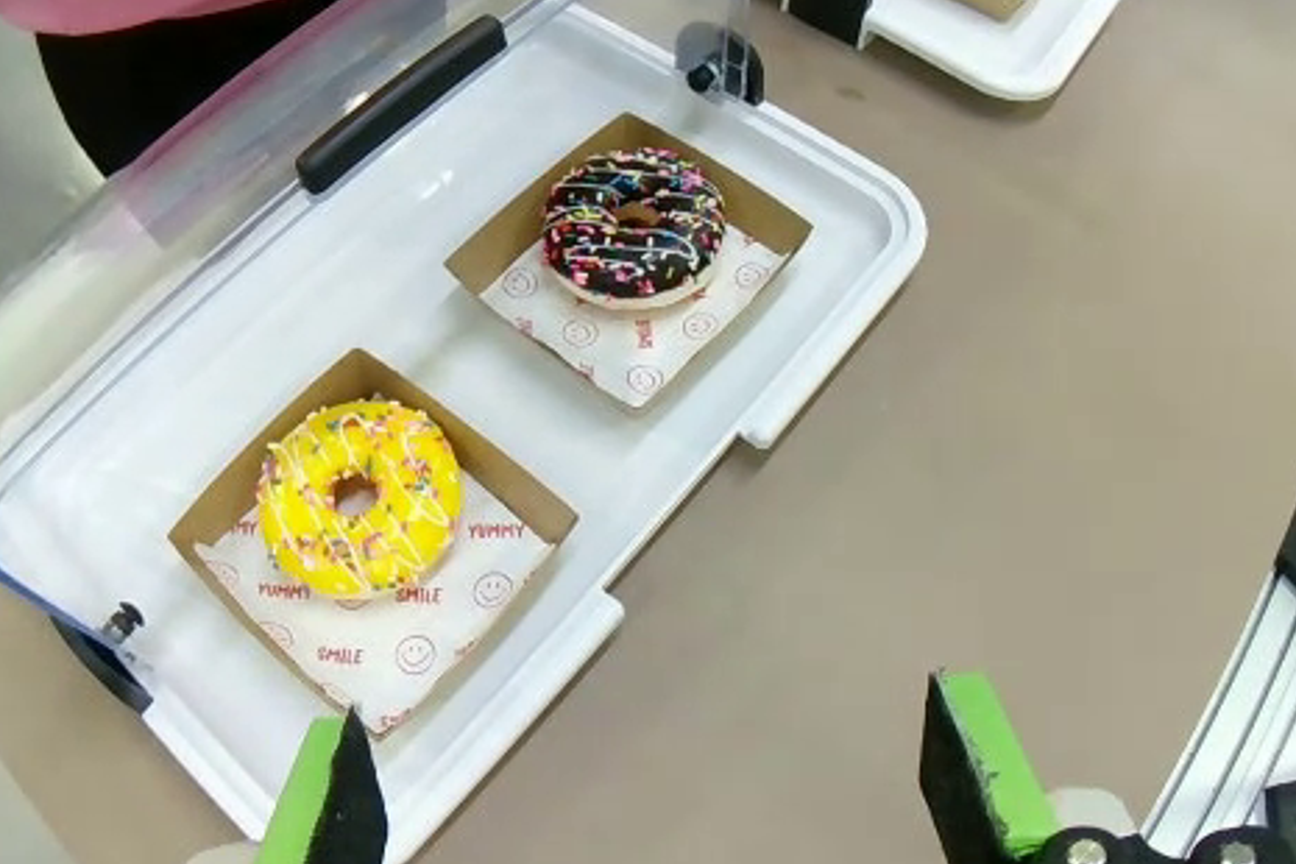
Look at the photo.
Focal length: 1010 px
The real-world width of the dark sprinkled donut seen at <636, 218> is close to 9.0 centimeters.
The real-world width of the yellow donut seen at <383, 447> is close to 9.2 centimeters.
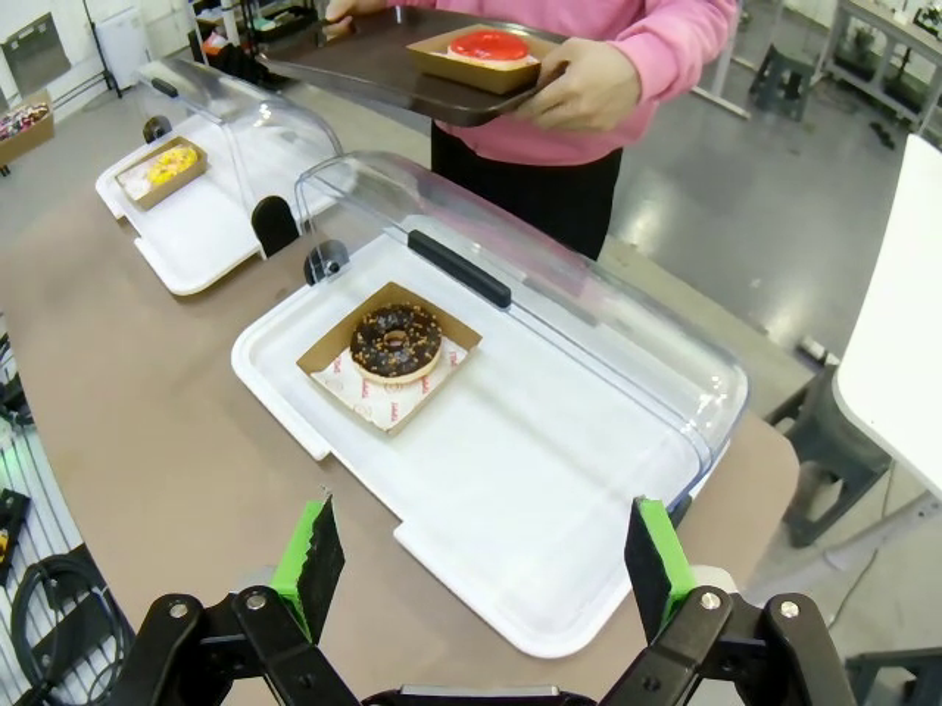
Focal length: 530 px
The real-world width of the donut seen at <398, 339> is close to 9.2 centimeters.
